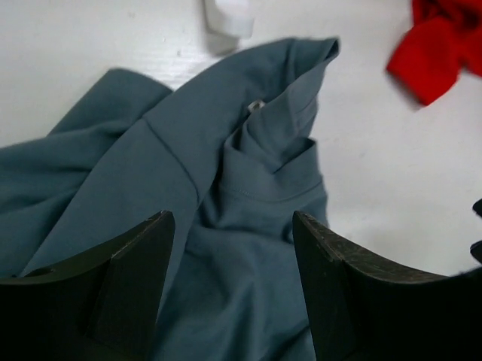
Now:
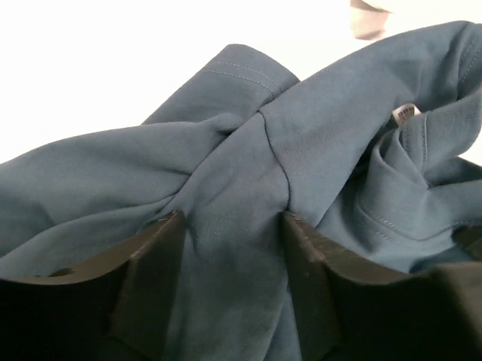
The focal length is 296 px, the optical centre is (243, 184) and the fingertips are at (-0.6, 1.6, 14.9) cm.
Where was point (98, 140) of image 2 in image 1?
[6, 155]
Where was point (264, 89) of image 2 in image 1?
[141, 100]
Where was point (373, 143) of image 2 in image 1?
[232, 132]
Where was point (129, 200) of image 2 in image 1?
[37, 197]
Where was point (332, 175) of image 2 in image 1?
[207, 160]
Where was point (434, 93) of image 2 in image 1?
[279, 90]
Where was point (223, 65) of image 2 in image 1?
[106, 86]
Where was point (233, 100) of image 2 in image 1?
[117, 111]
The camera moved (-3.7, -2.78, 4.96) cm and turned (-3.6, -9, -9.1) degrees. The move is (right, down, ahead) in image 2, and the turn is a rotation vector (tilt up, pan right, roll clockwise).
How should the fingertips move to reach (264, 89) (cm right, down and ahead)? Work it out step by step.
Match in image 1: (141, 100)
Lens distortion: small
With the camera's turn undone = (141, 100) rotated by (3.6, 9, 9.1) degrees = (205, 72)
Parallax in x = 205 − 264 = -59 px
Pixels from centre = 205 − 243 = -38 px
Depth = (focal length × move right − pixels from centre × move ahead) / parallax = (296 × (-3.7) − (-38) × 4.96) / (-59) = (-1095.2 − (-188.48)) / (-59) = -906.72 / (-59) = 15.4 cm
Right of the camera = (x − centre x) × depth / focal length = (264 − 243) × 15.4 / 296 = 1.1 cm
Down from the camera = (y − centre y) × depth / focal length = (89 − 184) × 15.4 / 296 = -4.9 cm
Offset = (right, down, depth) − fingertips = (1.1, -4.9, 15.4) − (-0.6, 1.6, 14.9) = (1.7, -6.5, 0.5) cm
Between the fingers? no
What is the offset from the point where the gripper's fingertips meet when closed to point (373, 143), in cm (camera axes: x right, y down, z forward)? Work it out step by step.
Match in image 1: (232, 132)
Lens distortion: small
With the camera's turn undone = (232, 132) rotated by (3.6, 9, 9.1) degrees = (289, 115)
Parallax in x = 289 − 373 = -84 px
Pixels from centre = 289 − 243 = 46 px
Depth = (focal length × move right − pixels from centre × move ahead) / parallax = (296 × (-3.7) − 46 × 4.96) / (-84) = (-1095.2 − 228.16) / (-84) = -1323.36 / (-84) = 15.8 cm
Right of the camera = (x − centre x) × depth / focal length = (373 − 243) × 15.8 / 296 = 6.9 cm
Down from the camera = (y − centre y) × depth / focal length = (143 − 184) × 15.8 / 296 = -2.2 cm
Offset = (right, down, depth) − fingertips = (6.9, -2.2, 15.8) − (-0.6, 1.6, 14.9) = (7.5, -3.8, 0.9) cm
Between the fingers? no
